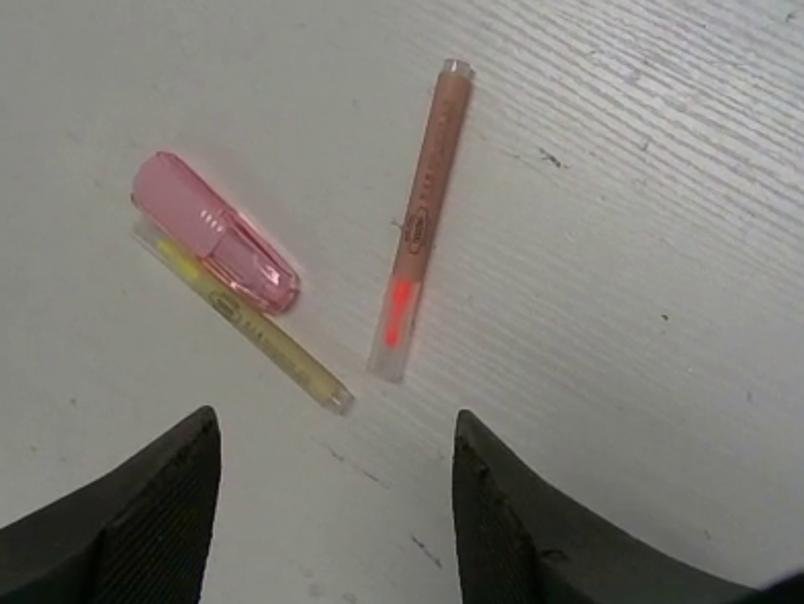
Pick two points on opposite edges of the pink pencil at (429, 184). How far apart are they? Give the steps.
Real size ≈ 11.9 cm
Edge pixels: (383, 377), (459, 62)
Apparent size = √((459 − 383)² + (377 − 62)²) = 324 px
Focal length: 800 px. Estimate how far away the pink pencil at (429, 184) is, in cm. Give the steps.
Depth = focal length × real size ÷ apparent size = 800 × 11.9 ÷ 324 = 29.4 cm
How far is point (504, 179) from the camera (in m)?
0.288
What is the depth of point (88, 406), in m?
0.367
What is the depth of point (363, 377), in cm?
31.5
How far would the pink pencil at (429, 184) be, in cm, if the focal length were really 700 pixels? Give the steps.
Depth = focal length × real size ÷ apparent size = 700 × 11.9 ÷ 324 = 25.7 cm
